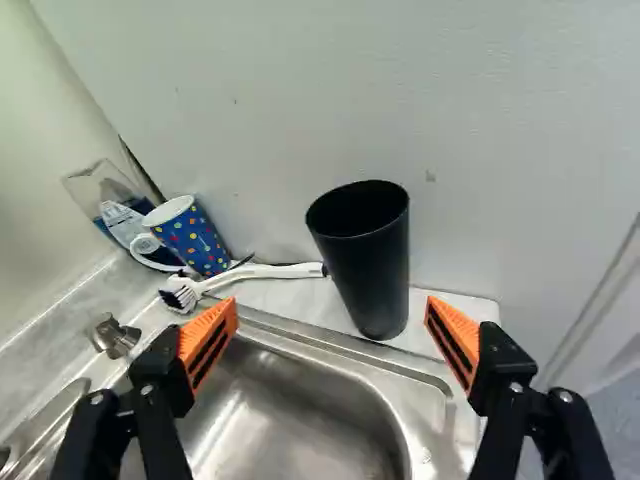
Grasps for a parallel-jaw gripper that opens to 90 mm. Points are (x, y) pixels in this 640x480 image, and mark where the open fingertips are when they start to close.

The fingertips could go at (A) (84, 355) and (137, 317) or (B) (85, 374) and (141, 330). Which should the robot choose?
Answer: A

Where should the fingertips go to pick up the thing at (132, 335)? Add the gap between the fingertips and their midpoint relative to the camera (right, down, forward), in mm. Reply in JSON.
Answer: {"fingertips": [[95, 353], [127, 319]], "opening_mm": 59, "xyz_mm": [-342, 136, 369]}

